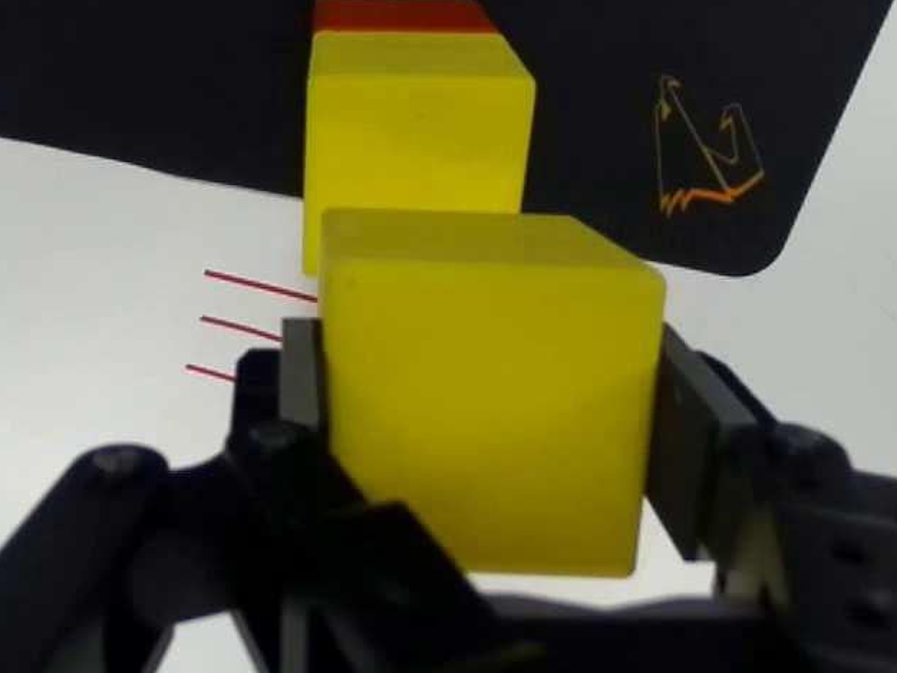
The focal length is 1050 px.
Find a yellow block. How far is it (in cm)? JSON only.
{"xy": [418, 96], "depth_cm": 22.1}
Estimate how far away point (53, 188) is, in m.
0.465
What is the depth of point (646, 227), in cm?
45.7
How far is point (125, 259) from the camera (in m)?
0.477
